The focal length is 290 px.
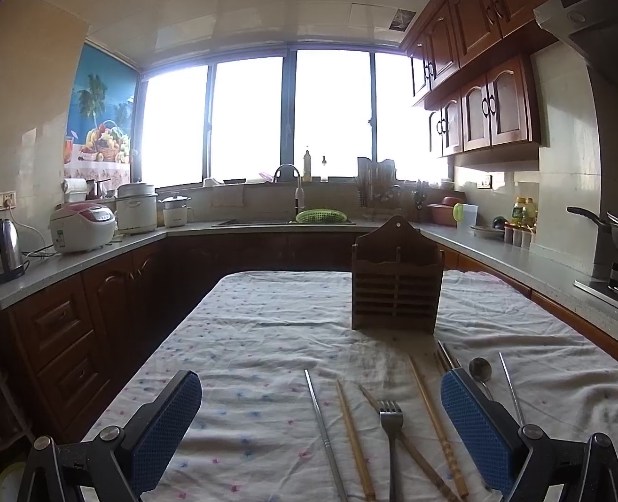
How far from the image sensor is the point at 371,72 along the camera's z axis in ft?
6.530

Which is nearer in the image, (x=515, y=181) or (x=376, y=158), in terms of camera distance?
(x=515, y=181)

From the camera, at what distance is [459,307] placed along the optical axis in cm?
53.3

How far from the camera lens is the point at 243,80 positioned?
205.3cm

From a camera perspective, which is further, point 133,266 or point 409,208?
point 409,208

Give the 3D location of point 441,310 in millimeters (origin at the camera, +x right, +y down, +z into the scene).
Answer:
(264, 113, 525)

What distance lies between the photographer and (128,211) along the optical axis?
143.5cm

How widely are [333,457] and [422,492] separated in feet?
0.280

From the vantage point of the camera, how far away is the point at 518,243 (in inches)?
41.55

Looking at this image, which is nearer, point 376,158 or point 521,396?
point 521,396

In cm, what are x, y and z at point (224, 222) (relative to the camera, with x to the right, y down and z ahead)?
(-54.0, -18.9, 180.8)

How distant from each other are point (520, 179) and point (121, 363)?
2194 mm

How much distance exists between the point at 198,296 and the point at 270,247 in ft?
1.717

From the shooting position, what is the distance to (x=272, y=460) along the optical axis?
0.202 metres

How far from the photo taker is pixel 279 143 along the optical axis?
2146mm

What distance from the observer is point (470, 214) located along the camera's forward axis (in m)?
1.413

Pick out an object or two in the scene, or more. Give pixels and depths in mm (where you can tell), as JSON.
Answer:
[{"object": "dark fork", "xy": [394, 465], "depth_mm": 190}, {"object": "green basket", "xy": [320, 216], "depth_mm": 1599}, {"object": "metal spoon", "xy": [481, 372], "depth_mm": 298}, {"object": "kettle", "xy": [6, 249]}, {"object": "cloth-covered table", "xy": [247, 324], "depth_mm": 480}, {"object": "wooden slatted utensil holder", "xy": [394, 286], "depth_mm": 438}]

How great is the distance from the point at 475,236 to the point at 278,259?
3.358 feet
